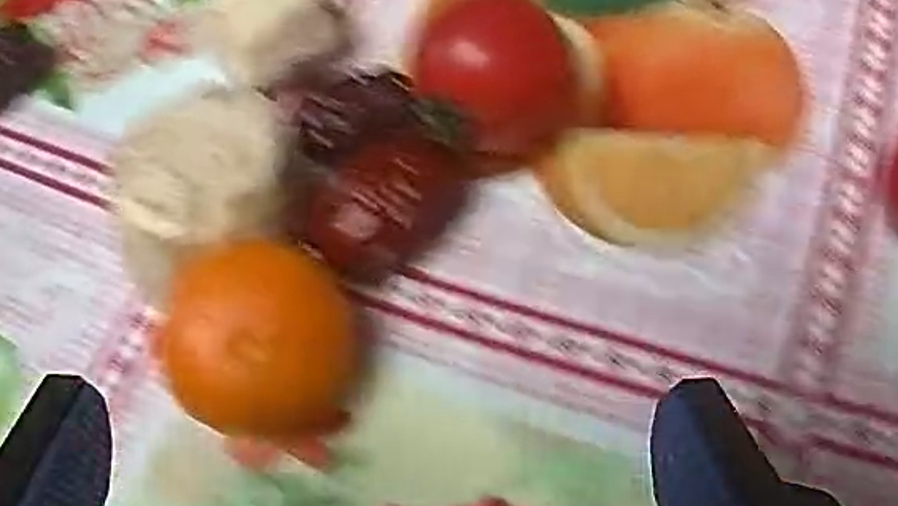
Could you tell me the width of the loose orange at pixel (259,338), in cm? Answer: 3.6 cm
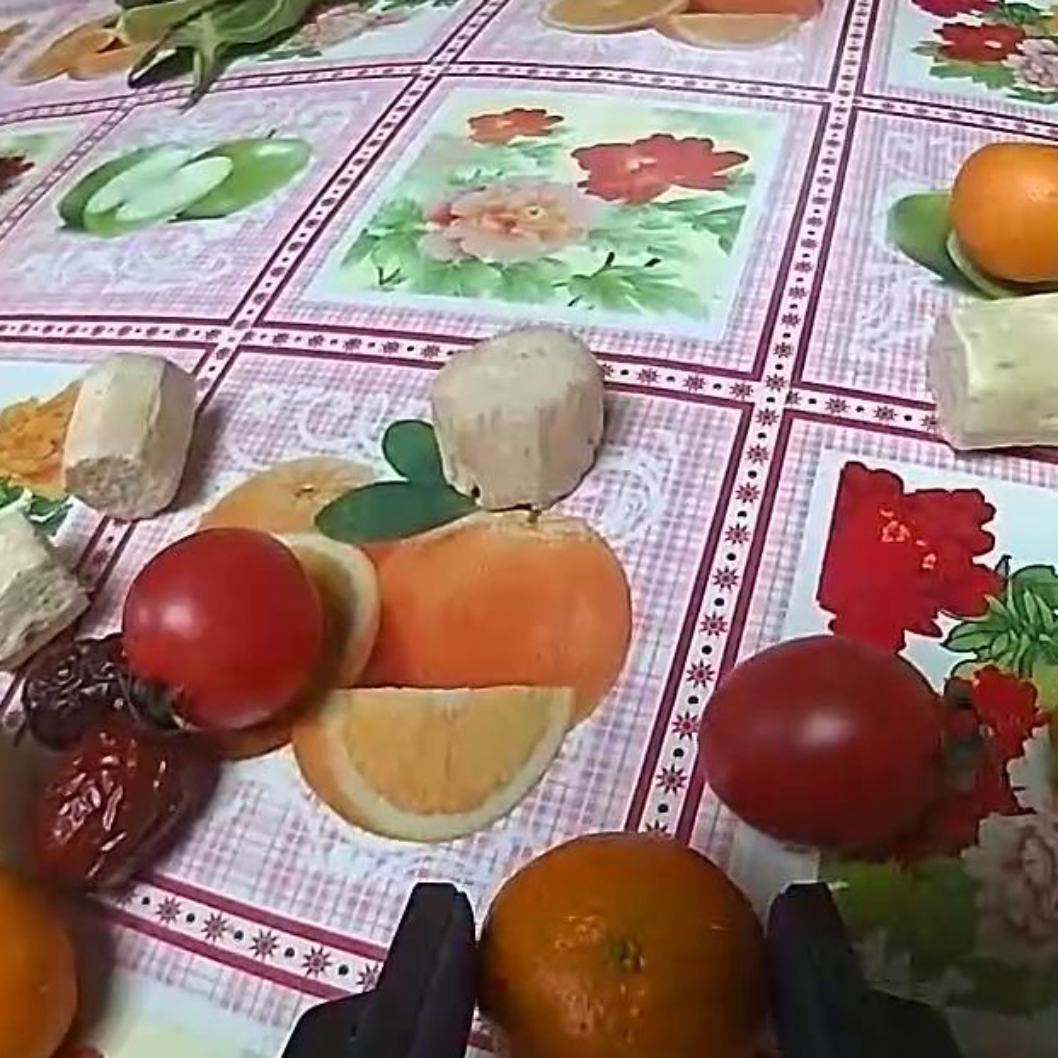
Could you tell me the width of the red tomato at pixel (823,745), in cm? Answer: 3.3 cm
